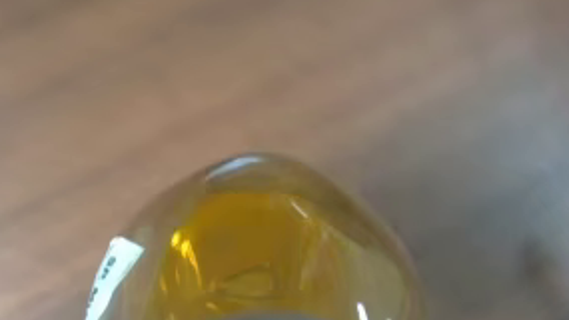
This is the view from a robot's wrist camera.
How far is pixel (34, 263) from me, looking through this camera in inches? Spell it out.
fourteen inches
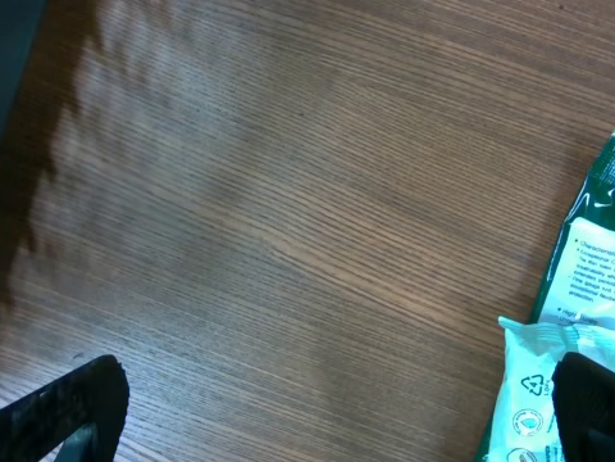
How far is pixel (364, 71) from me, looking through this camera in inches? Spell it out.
eight inches
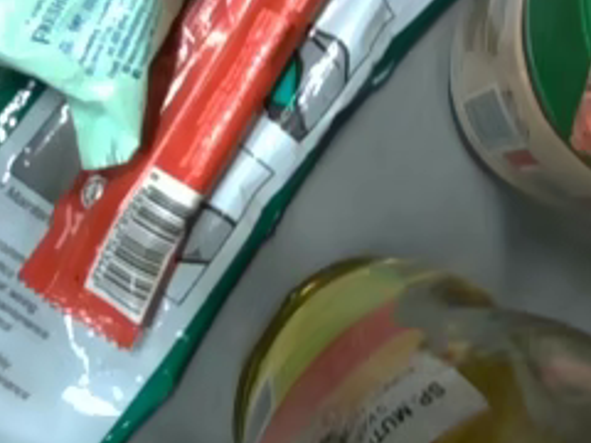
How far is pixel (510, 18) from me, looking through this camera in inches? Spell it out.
six inches
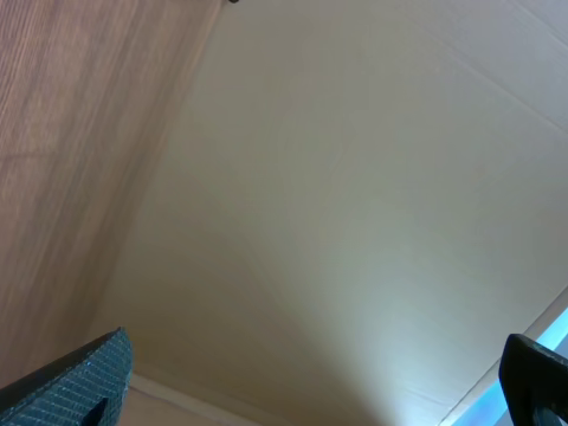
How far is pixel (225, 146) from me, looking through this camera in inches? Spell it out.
twenty-three inches
